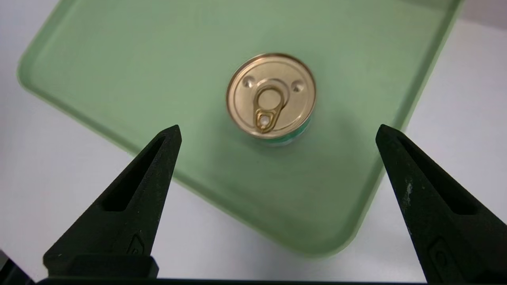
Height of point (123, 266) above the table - 15.3 cm
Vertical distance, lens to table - 20.7 cm
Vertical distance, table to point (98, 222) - 14.6 cm
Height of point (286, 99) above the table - 3.6 cm
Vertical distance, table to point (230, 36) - 0.0 cm
